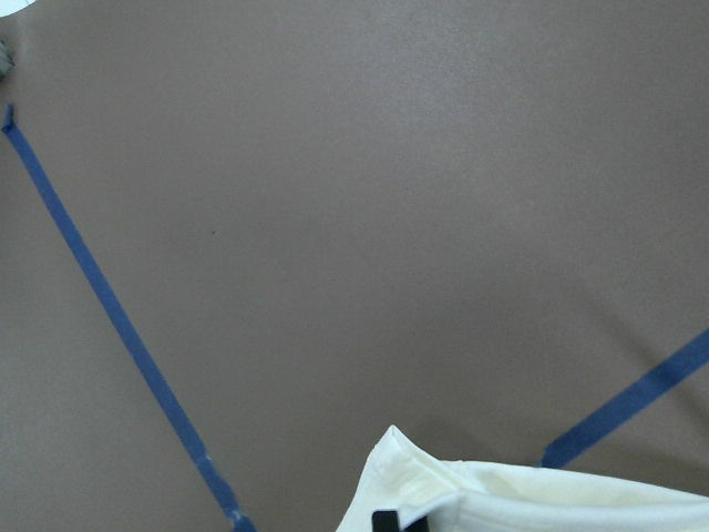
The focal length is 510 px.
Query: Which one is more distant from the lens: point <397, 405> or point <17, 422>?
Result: Point <17, 422>.
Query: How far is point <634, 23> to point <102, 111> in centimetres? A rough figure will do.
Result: 29 cm.
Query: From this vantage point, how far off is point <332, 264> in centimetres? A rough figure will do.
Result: 26 cm.
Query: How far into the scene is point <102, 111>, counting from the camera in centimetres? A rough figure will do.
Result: 31 cm.
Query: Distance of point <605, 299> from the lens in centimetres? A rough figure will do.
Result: 22 cm.
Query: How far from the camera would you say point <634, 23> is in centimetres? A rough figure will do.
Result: 23 cm.
